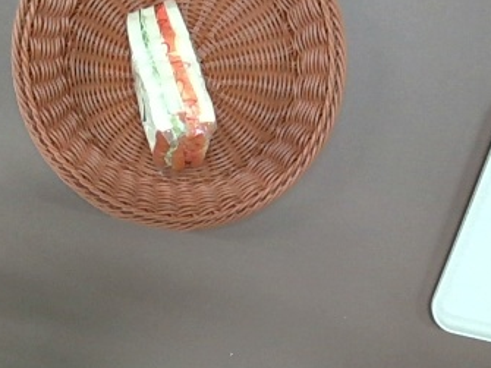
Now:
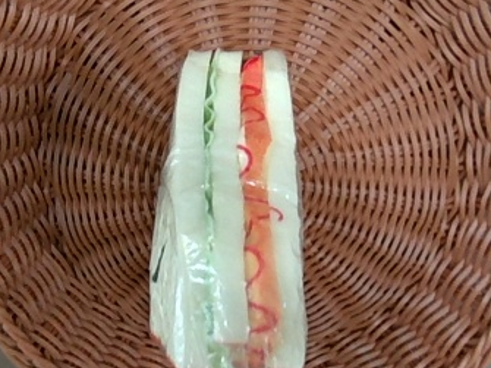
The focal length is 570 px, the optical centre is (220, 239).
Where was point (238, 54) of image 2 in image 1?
[151, 7]
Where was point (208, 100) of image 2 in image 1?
[143, 30]
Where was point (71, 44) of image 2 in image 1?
[70, 33]
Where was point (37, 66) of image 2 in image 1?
[56, 50]
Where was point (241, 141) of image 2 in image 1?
[162, 40]
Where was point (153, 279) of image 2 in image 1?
[143, 121]
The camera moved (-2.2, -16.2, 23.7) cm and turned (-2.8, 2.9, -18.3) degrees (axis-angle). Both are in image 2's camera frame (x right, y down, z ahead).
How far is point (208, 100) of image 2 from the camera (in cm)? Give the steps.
Same point in image 1: (143, 30)
Lens distortion: small
Corrected for the turn = (143, 30) rotated by (2.8, -2.9, 18.3) degrees = (188, -22)
Shift in y = -22 - 100 = -122 px
Pixels from centre = -22 - 239 = -261 px
Depth = (focal length * move down - pixels from centre * move ahead) / shift = (570 * (-16.2) - (-261) * 23.7) / (-122) = (-9234 - (-6185.7)) / (-122) = -3048.3 / (-122) = 25.0 cm
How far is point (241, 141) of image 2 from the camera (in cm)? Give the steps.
Same point in image 1: (162, 40)
Lens distortion: small
Corrected for the turn = (162, 40) rotated by (2.8, -2.9, 18.3) degrees = (203, -5)
Shift in y = -5 - 141 = -146 px
Pixels from centre = -5 - 239 = -244 px
Depth = (focal length * move down - pixels from centre * move ahead) / shift = (570 * (-16.2) - (-244) * 23.7) / (-146) = (-9234 - (-5782.8)) / (-146) = -3451.2 / (-146) = 23.6 cm
